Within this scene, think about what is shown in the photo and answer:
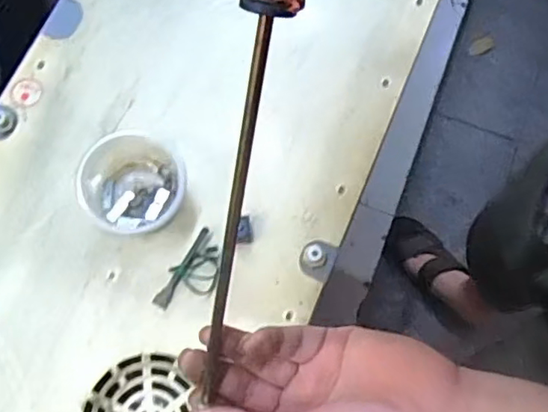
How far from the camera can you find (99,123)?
486 millimetres

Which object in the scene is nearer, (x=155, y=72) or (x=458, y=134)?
(x=155, y=72)

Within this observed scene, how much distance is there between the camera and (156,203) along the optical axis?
1.505ft

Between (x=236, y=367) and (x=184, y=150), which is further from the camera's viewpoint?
(x=184, y=150)

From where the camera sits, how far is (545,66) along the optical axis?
1.501 metres

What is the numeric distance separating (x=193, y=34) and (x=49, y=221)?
0.673 ft

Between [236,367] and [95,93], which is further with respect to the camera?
[95,93]

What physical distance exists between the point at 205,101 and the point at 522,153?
1.124 meters

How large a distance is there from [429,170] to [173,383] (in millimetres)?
1077

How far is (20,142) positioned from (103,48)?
10.7 cm

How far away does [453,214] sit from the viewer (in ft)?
4.445

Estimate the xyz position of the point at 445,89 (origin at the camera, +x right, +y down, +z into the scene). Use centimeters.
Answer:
(42.0, -28.5, 145.1)

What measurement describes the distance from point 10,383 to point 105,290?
0.096m

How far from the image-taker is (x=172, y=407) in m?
0.425

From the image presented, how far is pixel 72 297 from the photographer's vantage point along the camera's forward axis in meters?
0.443

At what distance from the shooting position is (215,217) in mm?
451

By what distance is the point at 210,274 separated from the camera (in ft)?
1.445

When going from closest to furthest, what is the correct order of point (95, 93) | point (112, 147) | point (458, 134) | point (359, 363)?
point (359, 363), point (112, 147), point (95, 93), point (458, 134)

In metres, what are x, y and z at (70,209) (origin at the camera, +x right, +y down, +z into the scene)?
(-0.161, 0.003, 0.460)

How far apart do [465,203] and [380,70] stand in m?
0.939

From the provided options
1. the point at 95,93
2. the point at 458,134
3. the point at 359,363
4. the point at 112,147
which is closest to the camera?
the point at 359,363

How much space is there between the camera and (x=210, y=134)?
48.6cm

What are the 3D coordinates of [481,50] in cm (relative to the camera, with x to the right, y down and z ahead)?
(52.1, -39.0, 149.3)
